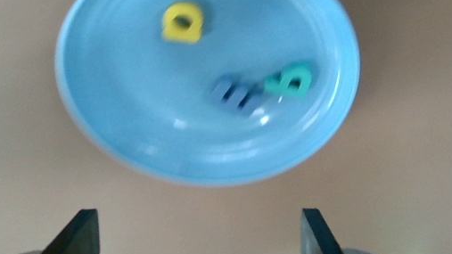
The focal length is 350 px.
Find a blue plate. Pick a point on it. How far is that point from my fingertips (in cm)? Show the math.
Where the fingertips would meet: pixel (201, 216), depth ≈ 16.4 cm
Blue plate: pixel (135, 88), depth ≈ 25.3 cm
Ahead = object depth − fingertip depth = 25.3 − 16.4 = 8.9 cm
Right of the fingertips ≈ -5.3 cm
Down from the fingertips ≈ -6.0 cm
Distance = √(ahead² + right² + down²) = √(8.9² + (-5.3)² + (-6.0)²) = 12.0 cm
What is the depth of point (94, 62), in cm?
23.4
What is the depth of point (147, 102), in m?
0.261
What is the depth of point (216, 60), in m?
0.240
